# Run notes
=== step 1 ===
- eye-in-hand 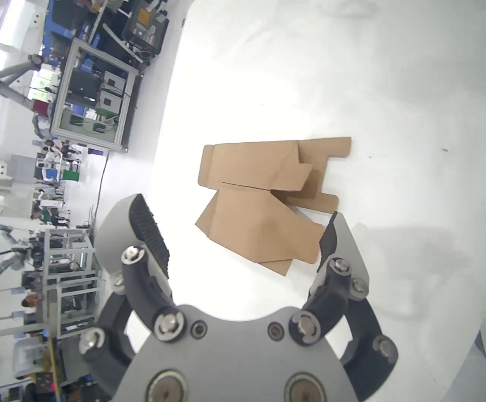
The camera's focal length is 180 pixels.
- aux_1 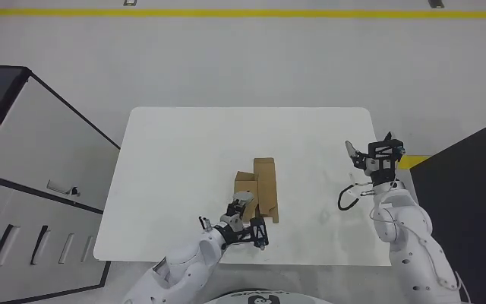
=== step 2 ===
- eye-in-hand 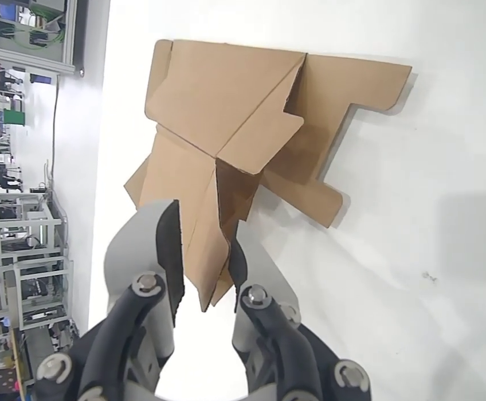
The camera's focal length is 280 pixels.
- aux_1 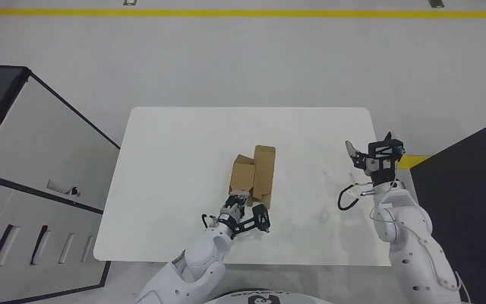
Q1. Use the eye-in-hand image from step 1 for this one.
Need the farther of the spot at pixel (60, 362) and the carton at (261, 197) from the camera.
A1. The spot at pixel (60, 362).

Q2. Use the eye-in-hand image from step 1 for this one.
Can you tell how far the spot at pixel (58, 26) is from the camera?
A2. Around 2.135 m.

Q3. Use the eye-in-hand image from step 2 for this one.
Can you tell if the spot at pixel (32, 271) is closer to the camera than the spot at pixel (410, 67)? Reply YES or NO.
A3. NO.

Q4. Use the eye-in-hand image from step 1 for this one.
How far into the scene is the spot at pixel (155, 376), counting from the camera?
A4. Around 0.051 m.

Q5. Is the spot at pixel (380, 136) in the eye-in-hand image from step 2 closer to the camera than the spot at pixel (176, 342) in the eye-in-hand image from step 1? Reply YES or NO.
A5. NO.

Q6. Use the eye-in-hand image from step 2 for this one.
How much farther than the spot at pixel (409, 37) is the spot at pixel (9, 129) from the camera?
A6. Around 6.136 m.

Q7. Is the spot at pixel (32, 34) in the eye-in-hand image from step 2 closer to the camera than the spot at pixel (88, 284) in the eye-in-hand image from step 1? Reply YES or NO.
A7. YES.

